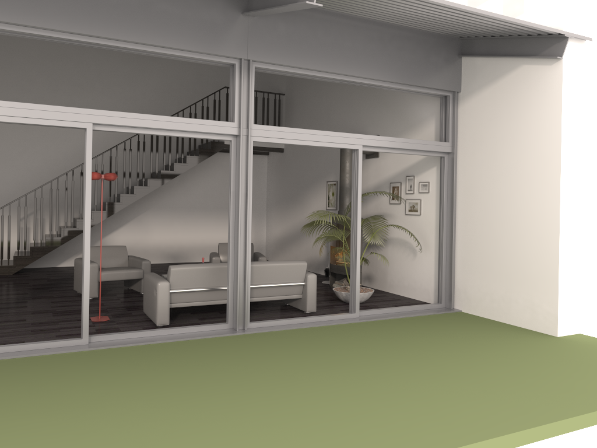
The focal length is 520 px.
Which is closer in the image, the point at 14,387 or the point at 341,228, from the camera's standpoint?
the point at 14,387

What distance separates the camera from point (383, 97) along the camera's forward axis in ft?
29.2

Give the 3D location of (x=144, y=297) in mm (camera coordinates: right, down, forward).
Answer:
(-1948, 1184, 6527)

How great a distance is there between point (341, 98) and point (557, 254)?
213 inches

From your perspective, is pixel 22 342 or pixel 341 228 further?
pixel 341 228

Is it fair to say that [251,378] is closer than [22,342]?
Yes

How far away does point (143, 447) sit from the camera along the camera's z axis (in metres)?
3.05

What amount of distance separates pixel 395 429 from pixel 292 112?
372 inches

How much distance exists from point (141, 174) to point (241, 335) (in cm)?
721

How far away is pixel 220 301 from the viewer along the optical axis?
6.38 metres

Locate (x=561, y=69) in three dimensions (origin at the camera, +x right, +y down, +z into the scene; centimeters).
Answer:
(299, -153, 589)

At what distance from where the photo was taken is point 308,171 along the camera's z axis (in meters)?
11.3

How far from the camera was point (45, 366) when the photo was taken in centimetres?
451

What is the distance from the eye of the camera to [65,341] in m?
5.04

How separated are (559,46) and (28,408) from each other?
6.26 metres

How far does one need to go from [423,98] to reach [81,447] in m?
6.63

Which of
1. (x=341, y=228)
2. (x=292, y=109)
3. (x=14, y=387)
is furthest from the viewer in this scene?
(x=292, y=109)

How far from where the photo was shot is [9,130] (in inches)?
421

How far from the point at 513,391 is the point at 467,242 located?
321cm

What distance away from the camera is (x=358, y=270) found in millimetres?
6586

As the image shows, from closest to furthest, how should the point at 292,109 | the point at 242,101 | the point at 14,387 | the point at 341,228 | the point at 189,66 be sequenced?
the point at 14,387 < the point at 242,101 < the point at 341,228 < the point at 292,109 < the point at 189,66

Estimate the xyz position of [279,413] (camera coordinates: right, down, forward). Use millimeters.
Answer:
(-131, 1454, 3581)

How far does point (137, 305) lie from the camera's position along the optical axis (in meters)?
7.20
